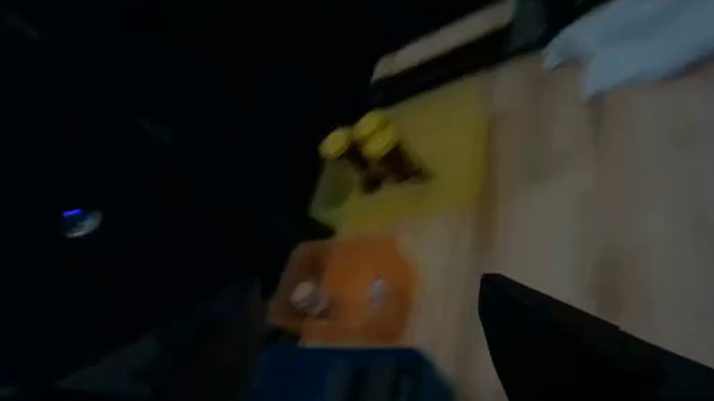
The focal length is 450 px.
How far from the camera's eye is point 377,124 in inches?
25.35

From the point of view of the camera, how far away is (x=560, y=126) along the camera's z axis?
0.596 metres

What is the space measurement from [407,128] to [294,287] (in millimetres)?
347

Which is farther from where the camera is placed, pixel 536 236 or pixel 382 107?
pixel 382 107

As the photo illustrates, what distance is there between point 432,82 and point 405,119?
83mm

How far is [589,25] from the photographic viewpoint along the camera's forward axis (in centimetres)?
63.0

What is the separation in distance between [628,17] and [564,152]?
0.194 m

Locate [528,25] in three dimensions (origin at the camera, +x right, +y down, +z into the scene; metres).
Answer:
(0.272, -0.279, 0.745)

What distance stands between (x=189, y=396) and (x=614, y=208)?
1.677 ft

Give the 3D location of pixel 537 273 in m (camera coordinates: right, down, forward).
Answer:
(0.193, 0.079, 0.489)

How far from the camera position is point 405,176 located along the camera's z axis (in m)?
0.666

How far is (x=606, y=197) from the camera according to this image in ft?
1.630

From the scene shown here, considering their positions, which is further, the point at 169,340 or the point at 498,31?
the point at 498,31

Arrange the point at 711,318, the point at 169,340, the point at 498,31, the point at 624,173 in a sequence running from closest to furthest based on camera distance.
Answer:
the point at 169,340, the point at 711,318, the point at 624,173, the point at 498,31

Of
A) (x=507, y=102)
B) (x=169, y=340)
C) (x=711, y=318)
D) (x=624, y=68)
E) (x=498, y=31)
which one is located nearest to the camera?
(x=169, y=340)

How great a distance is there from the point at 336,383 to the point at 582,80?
1.649ft

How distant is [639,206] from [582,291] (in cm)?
10.6

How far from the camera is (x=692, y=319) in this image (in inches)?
15.00

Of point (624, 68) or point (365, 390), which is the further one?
point (624, 68)

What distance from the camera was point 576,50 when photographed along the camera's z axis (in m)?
0.644

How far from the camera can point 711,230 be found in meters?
0.415

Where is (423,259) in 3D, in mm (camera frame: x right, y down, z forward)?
(87, 78, 598)

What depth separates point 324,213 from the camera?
0.697 meters
